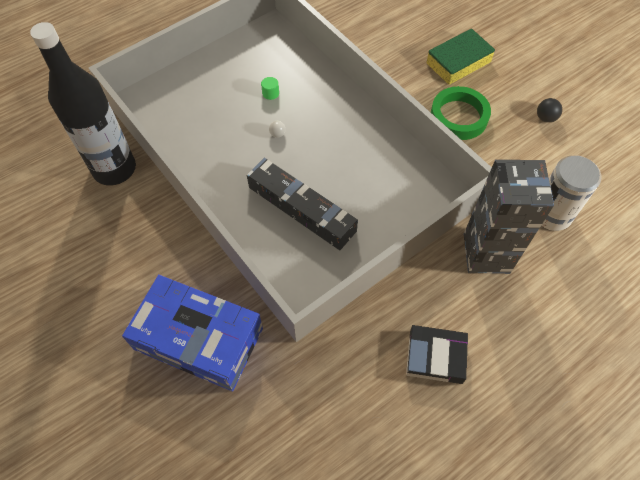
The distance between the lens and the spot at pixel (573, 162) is 890 millimeters.
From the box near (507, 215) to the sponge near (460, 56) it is 453 millimeters.
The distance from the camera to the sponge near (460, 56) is 1114 millimeters.
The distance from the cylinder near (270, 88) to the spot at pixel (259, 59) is 107 millimeters.
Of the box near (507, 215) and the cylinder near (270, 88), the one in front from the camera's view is the box.
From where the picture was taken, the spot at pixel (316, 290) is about 922 millimeters away.
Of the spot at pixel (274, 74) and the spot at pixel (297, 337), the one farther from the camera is the spot at pixel (274, 74).
